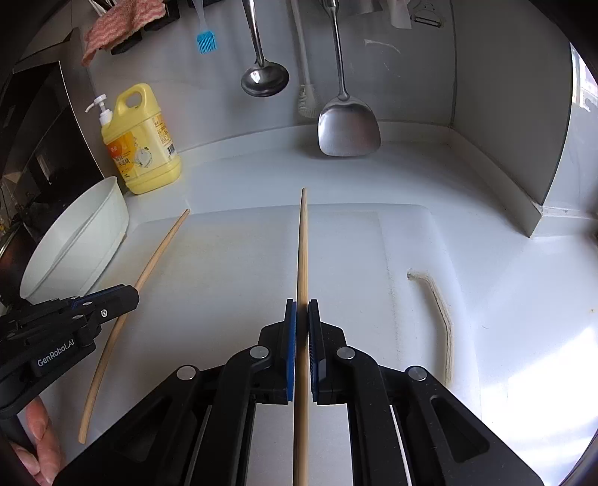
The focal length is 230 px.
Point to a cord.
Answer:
(449, 336)

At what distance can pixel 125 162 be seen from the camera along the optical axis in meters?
0.325

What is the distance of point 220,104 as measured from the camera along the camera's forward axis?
343mm

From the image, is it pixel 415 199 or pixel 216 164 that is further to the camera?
pixel 216 164

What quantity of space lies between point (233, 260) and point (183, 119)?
1.179ft

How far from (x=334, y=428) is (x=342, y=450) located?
15mm

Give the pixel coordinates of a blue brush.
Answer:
[206, 40]

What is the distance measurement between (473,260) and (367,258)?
4.32 inches

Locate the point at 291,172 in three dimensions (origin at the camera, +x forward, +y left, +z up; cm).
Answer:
(32.1, 1.3, 12.0)

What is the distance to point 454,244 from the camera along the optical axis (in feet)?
0.622

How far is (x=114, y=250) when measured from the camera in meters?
0.258

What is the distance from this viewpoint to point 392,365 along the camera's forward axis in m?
0.124

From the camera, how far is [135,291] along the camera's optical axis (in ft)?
0.447

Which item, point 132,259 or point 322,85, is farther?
point 322,85

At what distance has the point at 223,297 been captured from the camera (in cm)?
17.7

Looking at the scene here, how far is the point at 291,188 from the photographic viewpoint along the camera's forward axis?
29.0cm

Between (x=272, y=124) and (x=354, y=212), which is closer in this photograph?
(x=354, y=212)

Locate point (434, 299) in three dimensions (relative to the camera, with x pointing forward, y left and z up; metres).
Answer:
(0.151, -0.101, -0.034)

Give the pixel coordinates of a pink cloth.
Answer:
(119,26)

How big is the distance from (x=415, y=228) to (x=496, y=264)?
0.318 ft
